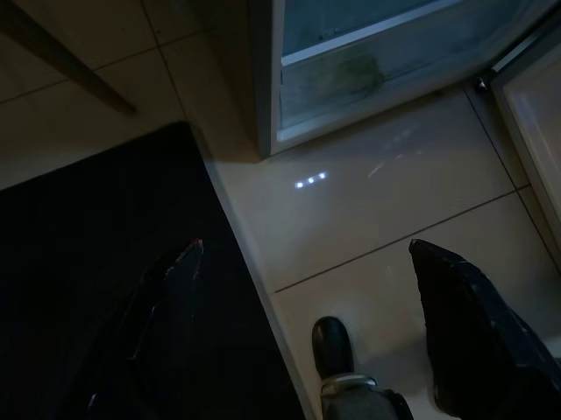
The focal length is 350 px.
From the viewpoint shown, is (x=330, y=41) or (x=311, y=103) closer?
(x=330, y=41)

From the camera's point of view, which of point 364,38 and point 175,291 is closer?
point 175,291

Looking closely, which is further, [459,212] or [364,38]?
[459,212]

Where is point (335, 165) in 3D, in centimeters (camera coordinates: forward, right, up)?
(71.6, 11.0, 9.4)

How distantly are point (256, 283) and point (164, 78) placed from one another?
467mm

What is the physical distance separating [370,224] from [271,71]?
0.409 m

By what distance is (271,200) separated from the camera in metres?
0.703

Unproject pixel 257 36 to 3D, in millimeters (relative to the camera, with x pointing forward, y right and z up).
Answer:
(321, -22, 162)

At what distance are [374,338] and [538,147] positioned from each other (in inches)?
18.76

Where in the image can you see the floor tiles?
(378, 211)

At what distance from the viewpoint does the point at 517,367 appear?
0.207 feet

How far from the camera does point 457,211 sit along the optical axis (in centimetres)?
71.1

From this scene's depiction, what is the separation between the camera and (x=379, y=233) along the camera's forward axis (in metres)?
0.701

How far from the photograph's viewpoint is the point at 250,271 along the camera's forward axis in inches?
26.87

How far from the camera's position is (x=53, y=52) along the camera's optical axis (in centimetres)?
50.9

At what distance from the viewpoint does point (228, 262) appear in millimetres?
682

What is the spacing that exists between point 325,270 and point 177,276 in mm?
618

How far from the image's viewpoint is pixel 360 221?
0.703 meters
